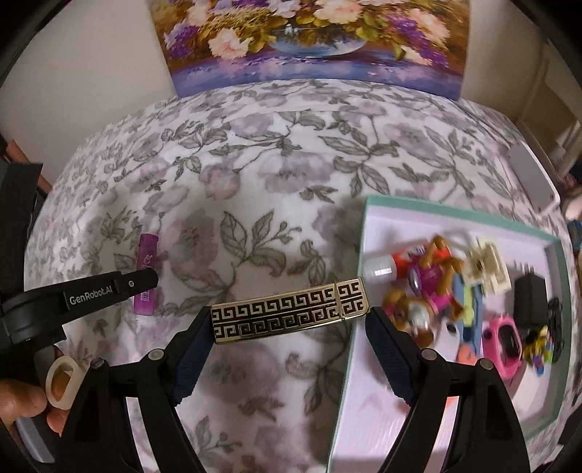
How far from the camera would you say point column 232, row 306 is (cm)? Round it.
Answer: Point column 232, row 306 sits about 11cm away.
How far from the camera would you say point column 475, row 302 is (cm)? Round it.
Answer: Point column 475, row 302 sits about 13cm away.
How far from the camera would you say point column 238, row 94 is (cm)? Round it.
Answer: Point column 238, row 94 sits about 32cm away.
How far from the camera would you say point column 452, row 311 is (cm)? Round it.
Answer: Point column 452, row 311 sits about 12cm away.
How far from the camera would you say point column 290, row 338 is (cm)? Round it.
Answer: Point column 290, row 338 sits about 16cm away.
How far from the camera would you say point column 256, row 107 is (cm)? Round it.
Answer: Point column 256, row 107 sits about 29cm away.
